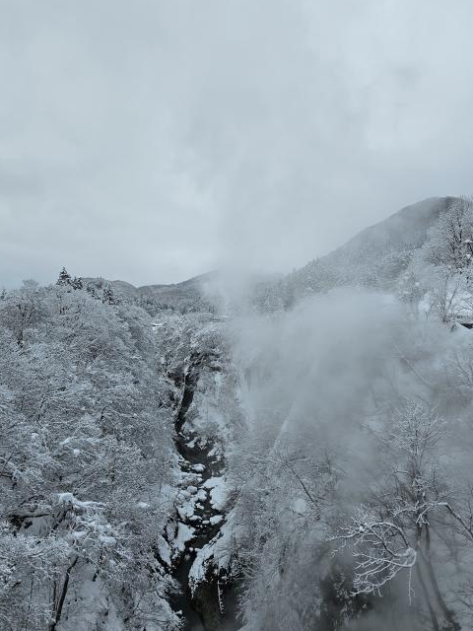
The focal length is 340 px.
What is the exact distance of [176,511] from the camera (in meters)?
31.6

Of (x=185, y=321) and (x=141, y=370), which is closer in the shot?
(x=141, y=370)

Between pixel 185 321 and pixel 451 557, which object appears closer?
pixel 451 557

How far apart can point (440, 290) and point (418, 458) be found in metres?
26.5

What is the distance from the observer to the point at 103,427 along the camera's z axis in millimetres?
22702

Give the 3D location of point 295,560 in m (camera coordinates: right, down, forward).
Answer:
(3.98, 16.72, 22.80)

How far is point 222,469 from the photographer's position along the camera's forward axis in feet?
131

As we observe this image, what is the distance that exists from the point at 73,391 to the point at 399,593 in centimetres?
2021

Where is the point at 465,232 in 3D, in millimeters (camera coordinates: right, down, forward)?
(33150, -11955, 49091)

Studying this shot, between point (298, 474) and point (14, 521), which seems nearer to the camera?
point (14, 521)

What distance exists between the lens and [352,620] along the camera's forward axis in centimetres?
1888

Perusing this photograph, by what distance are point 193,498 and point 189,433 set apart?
43.8ft

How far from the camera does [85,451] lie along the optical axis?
14786mm

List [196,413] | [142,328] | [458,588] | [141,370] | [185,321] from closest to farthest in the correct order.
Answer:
[458,588] → [141,370] → [142,328] → [196,413] → [185,321]

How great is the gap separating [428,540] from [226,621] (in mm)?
15863

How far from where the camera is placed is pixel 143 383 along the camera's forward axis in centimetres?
2966

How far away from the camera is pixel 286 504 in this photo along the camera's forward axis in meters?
25.7

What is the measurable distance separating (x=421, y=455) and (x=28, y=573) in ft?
53.8

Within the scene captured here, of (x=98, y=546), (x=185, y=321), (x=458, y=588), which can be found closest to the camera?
(x=98, y=546)

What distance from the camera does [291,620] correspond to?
2060 centimetres

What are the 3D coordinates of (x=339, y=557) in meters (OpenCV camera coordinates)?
(6.67, 15.74, 21.72)

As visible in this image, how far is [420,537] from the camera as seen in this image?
54.1 ft

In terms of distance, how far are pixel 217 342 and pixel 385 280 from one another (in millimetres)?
34001
